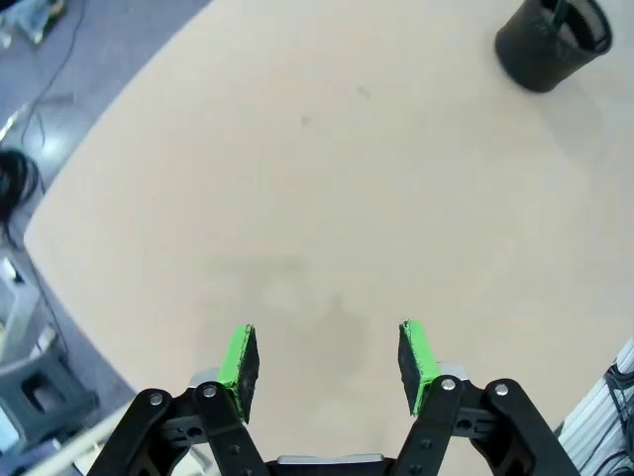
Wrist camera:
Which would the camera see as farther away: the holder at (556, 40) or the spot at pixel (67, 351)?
spot at pixel (67, 351)
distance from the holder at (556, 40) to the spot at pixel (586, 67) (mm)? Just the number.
146
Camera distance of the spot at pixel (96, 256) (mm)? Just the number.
312
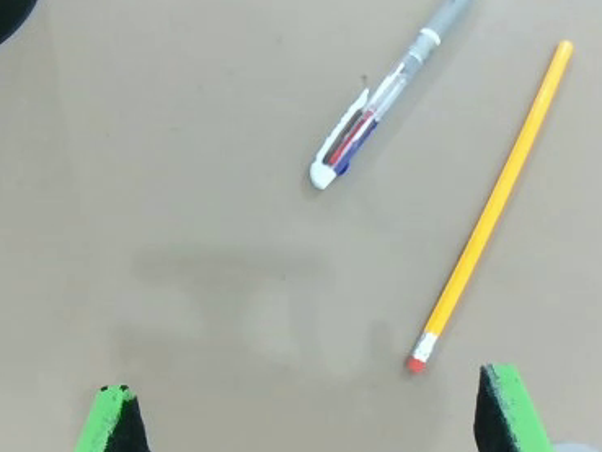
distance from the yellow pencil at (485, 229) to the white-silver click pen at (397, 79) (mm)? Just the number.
78
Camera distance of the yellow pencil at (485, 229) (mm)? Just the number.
260
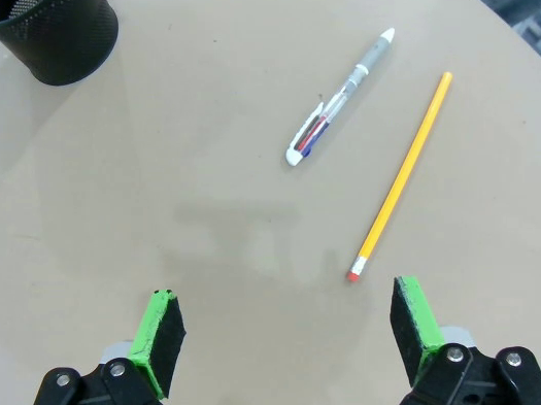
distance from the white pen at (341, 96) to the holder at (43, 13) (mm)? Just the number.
202
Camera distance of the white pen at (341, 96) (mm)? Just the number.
257
